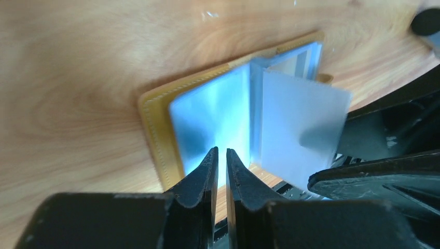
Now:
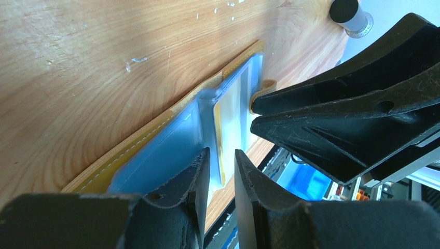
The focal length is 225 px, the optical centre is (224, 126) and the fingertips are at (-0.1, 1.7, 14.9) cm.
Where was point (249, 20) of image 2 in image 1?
[311, 8]
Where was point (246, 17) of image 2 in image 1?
[309, 5]
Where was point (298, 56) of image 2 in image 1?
[364, 63]
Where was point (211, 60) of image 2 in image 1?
[270, 35]
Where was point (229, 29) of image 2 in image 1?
[291, 12]
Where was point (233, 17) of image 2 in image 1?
[295, 2]
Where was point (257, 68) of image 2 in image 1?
[314, 57]
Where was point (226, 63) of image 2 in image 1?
[283, 41]
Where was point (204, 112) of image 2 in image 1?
[255, 75]
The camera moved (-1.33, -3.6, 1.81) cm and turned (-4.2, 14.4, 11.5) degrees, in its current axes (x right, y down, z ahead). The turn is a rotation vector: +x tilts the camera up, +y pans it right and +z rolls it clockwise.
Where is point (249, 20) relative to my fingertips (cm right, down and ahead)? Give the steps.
In image 1: (311, 8)
Lens distortion: small
With the camera's turn undone = (311, 8) rotated by (4.2, -14.4, -11.5) degrees = (227, -17)
Shift in y = -17 - 20 = -37 px
Pixels from centre = -17 - 126 = -143 px
Depth = (focal length · move down - pixels from centre · move ahead) / shift = (225 · (-3.6) - (-143) · 1.81) / (-37) = (-810 - (-258.83)) / (-37) = -551.17 / (-37) = 14.9 cm
Right of the camera = (x - centre x) · depth / focal length = (249 - 224) · 14.9 / 225 = 1.7 cm
Down from the camera = (y - centre y) · depth / focal length = (20 - 126) · 14.9 / 225 = -7.0 cm
From the fingertips = (right, down, depth) - fingertips = (1.7, -7.0, 14.9) - (-0.1, 1.7, 14.9) = (1.8, -8.7, 0.0) cm
If I closed now, would that point be between the fingertips? no
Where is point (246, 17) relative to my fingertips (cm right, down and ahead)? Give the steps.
In image 1: (309, 5)
Lens distortion: small
With the camera's turn undone = (309, 5) rotated by (4.2, -14.4, -11.5) degrees = (225, -20)
Shift in y = -20 - 17 = -37 px
Pixels from centre = -20 - 126 = -146 px
Depth = (focal length · move down - pixels from centre · move ahead) / shift = (225 · (-3.6) - (-146) · 1.81) / (-37) = (-810 - (-264.26)) / (-37) = -545.74 / (-37) = 14.7 cm
Right of the camera = (x - centre x) · depth / focal length = (246 - 224) · 14.7 / 225 = 1.4 cm
Down from the camera = (y - centre y) · depth / focal length = (17 - 126) · 14.7 / 225 = -7.1 cm
From the fingertips = (right, down, depth) - fingertips = (1.4, -7.1, 14.7) - (-0.1, 1.7, 14.9) = (1.5, -8.8, -0.2) cm
If I closed now, would that point be between the fingertips? no
